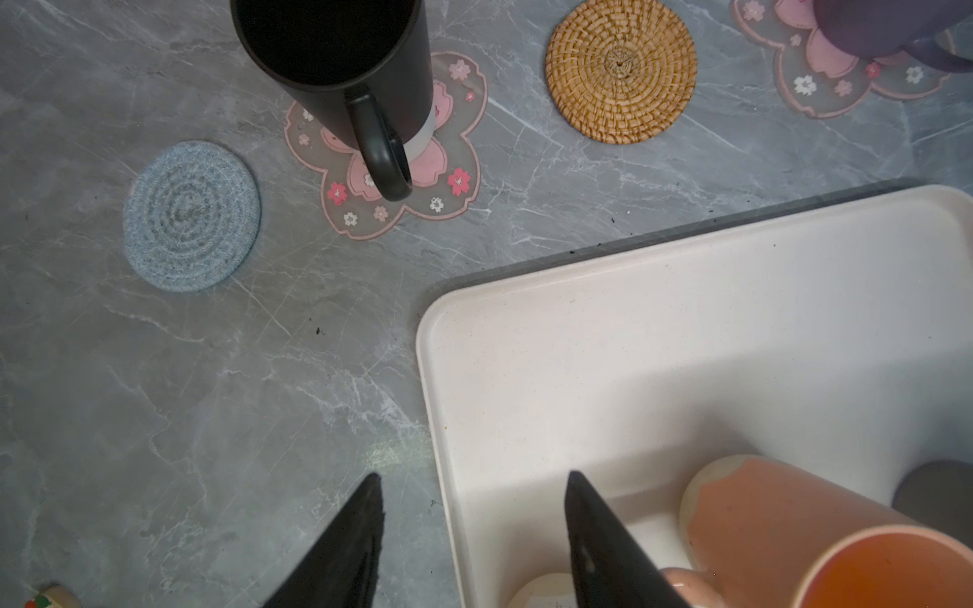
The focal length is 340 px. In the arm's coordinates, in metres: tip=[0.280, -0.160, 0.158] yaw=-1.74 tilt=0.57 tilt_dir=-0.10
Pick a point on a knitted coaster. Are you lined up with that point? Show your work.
Knitted coaster: at (190, 216)
Spot straight below the gripper: (479, 399)
Gap right in the image ≈ -0.214 m
Gap up in the image ≈ 0.125 m
Image right, in the arm's axes = (cos(yaw), sin(yaw)) = (cos(-1.74), sin(-1.74)) = (-0.168, -0.986)
Image up, in the arm's axes = (-sin(yaw), cos(yaw)) = (0.986, -0.168)
Move = gap right × image right + gap up × image up = -0.214 × (-0.168, -0.986) + 0.125 × (0.986, -0.168) = (0.159, 0.190) m
Target = tip + move = (0.280, -0.160) + (0.159, 0.190) = (0.439, 0.030) m
Length of the move = √(0.159² + 0.190²) = 0.248 m
Lined up (within 0.02 m)? 0.248 ≥ 0.02, so no
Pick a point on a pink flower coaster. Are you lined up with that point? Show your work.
Pink flower coaster: at (360, 214)
Spot straight below the gripper: (479, 399)
Gap right in the image ≈ -0.087 m
Gap up in the image ≈ 0.125 m
Image right, in the arm's axes = (cos(yaw), sin(yaw)) = (cos(-1.74), sin(-1.74)) = (-0.168, -0.986)
Image up, in the arm's axes = (-sin(yaw), cos(yaw)) = (0.986, -0.168)
Move = gap right × image right + gap up × image up = -0.087 × (-0.168, -0.986) + 0.125 × (0.986, -0.168) = (0.138, 0.065) m
Target = tip + move = (0.280, -0.160) + (0.138, 0.065) = (0.418, -0.095) m
Length of the move = √(0.138² + 0.065²) = 0.153 m
Lined up (within 0.02 m)? 0.153 ≥ 0.02, so no
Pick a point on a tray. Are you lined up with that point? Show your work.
Tray: at (782, 338)
Spot straight below the gripper: (479, 399)
Gap right in the image ≈ 0.206 m
Gap up in the image ≈ 0.037 m
Image right, in the arm's axes = (cos(yaw), sin(yaw)) = (cos(-1.74), sin(-1.74)) = (-0.168, -0.986)
Image up, in the arm's axes = (-sin(yaw), cos(yaw)) = (0.986, -0.168)
Move = gap right × image right + gap up × image up = 0.206 × (-0.168, -0.986) + 0.037 × (0.986, -0.168) = (0.002, -0.209) m
Target = tip + move = (0.280, -0.160) + (0.002, -0.209) = (0.282, -0.369) m
Length of the move = √(0.002² + (-0.209)²) = 0.209 m
Lined up (within 0.02 m)? 0.209 ≥ 0.02, so no
